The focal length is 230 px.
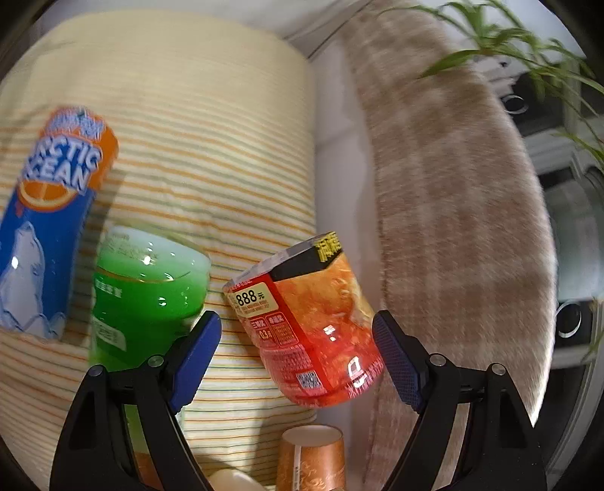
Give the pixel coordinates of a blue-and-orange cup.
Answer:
(45,212)

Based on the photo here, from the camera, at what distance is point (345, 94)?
0.900 ft

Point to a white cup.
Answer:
[230, 482]

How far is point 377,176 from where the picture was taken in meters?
0.223

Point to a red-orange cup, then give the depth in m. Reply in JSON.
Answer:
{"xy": [310, 325], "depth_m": 0.120}

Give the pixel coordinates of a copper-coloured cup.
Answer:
(313, 457)

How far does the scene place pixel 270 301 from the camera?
121mm

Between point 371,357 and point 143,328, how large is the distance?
12.4 cm

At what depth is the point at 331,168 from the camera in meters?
0.277

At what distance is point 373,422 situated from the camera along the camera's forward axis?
172 mm

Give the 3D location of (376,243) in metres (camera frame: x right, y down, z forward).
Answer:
(0.077, -0.007, 0.217)

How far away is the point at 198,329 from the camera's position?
0.094m

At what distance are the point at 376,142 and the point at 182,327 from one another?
249mm

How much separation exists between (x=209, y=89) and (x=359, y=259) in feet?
0.763

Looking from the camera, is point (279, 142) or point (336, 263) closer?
point (336, 263)

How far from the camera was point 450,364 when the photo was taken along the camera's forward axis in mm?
66

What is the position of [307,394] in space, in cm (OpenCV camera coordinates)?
(0.6, 8.7, 12.1)

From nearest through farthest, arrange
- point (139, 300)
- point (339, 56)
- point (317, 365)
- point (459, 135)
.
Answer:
point (139, 300) < point (317, 365) < point (459, 135) < point (339, 56)

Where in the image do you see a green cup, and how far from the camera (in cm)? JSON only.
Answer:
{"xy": [144, 295], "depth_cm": 8.4}

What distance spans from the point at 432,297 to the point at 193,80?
29.6 centimetres

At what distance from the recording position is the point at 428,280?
165 mm

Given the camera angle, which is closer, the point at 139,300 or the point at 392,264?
the point at 139,300
